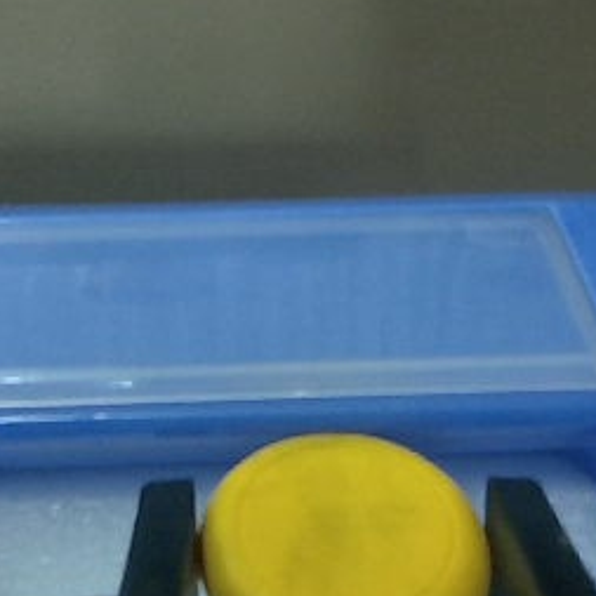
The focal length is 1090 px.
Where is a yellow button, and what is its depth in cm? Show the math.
Position in the image: (347, 561)
Edge pixels: (203, 557), (488, 557)
Apparent span = 488 − 203 = 285 px
True span ≈ 3.7 cm
Distance from the camera = focal length × true span ÷ apparent span = 1090 × 3.7 ÷ 285 = 14.2 cm
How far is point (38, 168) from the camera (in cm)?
22.4
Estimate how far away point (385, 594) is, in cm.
13.5
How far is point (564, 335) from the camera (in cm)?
16.5
